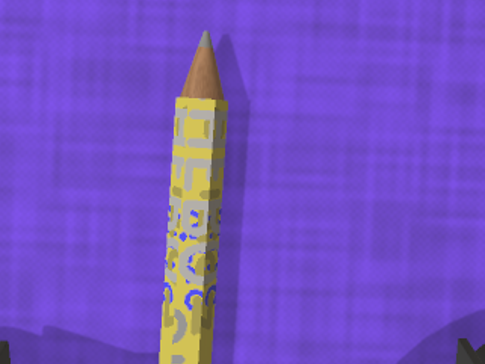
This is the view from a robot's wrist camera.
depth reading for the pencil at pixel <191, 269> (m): 0.10
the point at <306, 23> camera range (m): 0.10
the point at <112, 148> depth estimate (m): 0.10
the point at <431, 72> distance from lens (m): 0.10
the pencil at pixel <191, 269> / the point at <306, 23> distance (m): 0.05
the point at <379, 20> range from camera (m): 0.10
